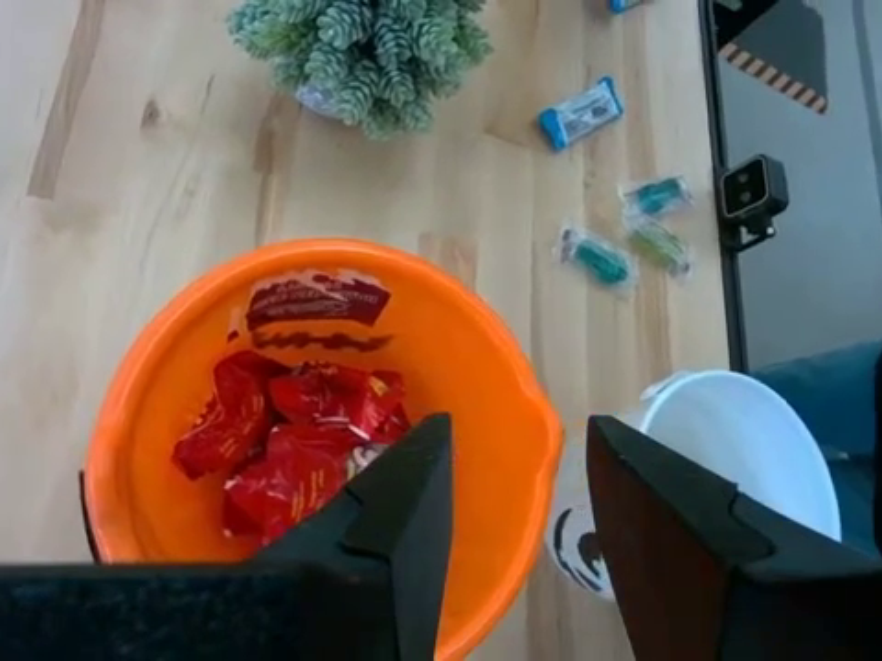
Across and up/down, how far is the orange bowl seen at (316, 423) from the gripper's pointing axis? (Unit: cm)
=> left 8.0 cm; down 7.6 cm
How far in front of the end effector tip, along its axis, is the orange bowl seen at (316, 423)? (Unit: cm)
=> 14.8 cm
